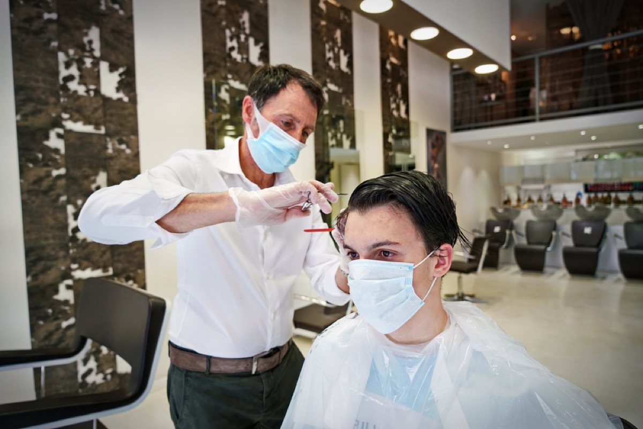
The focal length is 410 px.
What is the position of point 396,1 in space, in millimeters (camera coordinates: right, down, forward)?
(572, -1614, 3078)

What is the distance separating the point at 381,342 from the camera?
1.20 meters

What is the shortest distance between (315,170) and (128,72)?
2126mm

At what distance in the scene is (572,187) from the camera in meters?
9.05

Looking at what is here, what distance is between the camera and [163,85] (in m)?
3.21

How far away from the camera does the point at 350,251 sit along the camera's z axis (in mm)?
1214

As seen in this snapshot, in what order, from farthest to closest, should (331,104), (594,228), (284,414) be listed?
(594,228), (331,104), (284,414)

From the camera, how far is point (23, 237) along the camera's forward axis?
2.53 meters

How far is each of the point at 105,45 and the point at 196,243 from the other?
2.29 metres

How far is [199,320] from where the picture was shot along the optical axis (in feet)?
4.17

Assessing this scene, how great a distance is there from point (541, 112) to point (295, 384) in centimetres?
835

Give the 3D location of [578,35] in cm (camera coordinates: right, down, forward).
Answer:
(535, -373, 844)

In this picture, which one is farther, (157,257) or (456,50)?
(456,50)

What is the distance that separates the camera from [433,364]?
109cm

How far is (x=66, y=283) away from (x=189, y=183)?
1.97 m

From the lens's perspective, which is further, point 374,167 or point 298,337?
point 374,167

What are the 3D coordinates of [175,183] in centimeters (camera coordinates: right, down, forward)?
(-43, -9, 120)

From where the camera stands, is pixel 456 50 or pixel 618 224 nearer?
pixel 456 50

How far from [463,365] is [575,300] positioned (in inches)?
199

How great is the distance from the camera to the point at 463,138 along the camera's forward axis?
741 centimetres

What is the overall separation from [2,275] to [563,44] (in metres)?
10.1

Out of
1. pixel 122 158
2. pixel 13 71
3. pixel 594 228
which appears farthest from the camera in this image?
pixel 594 228

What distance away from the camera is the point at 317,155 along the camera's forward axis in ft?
14.8
